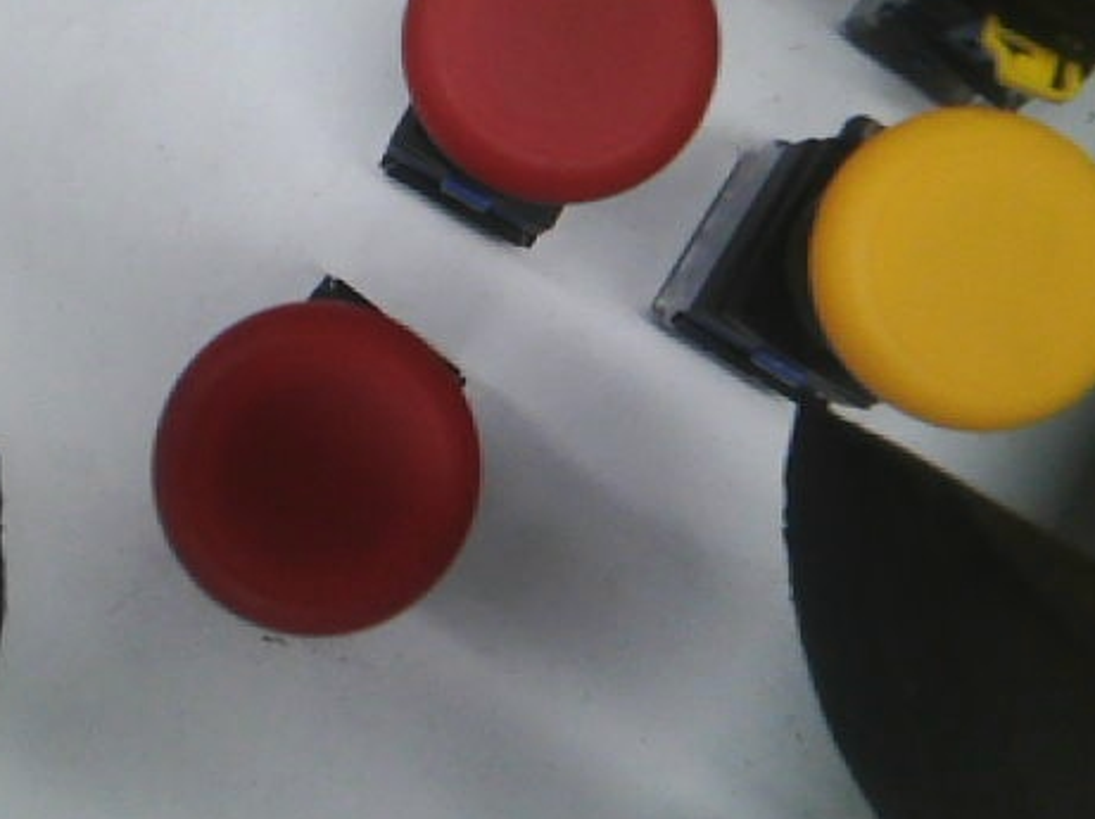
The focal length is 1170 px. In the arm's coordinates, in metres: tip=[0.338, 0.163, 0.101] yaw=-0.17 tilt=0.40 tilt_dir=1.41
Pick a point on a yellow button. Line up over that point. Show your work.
Yellow button: pixel (972, 248)
Going straight down, the gripper lands at: (383, 541)
Gap right in the image ≈ 0.068 m
Gap up in the image ≈ 0.036 m
Image right, in the arm's axes = (cos(yaw), sin(yaw)) = (cos(-0.17), sin(-0.17)) = (0.986, -0.169)
Image up, in the arm's axes = (-sin(yaw), cos(yaw)) = (0.169, 0.986)
Move = gap right × image right + gap up × image up = 0.068 × (0.986, -0.169) + 0.036 × (0.169, 0.986) = (0.073, 0.024) m
Target = tip + move = (0.338, 0.163) + (0.073, 0.024) = (0.411, 0.187) m
Length of the move = √(0.073² + 0.024²) = 0.077 m
Already lined up (within 0.02 m)? 0.077 ≥ 0.02, so no
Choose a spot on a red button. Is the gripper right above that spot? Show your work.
Red button: pixel (561, 13)
Going straight down, the gripper lands at: (383, 541)
Gap right in the image ≈ 0.019 m
Gap up in the image ≈ 0.062 m
Image right, in the arm's axes = (cos(yaw), sin(yaw)) = (cos(-0.17), sin(-0.17)) = (0.986, -0.169)
Image up, in the arm's axes = (-sin(yaw), cos(yaw)) = (0.169, 0.986)
Move = gap right × image right + gap up × image up = 0.019 × (0.986, -0.169) + 0.062 × (0.169, 0.986) = (0.029, 0.058) m
Target = tip + move = (0.338, 0.163) + (0.029, 0.058) = (0.367, 0.221) m
Length of the move = √(0.029² + 0.058²) = 0.065 m
Lined up (within 0.02 m)? 0.065 ≥ 0.02, so no
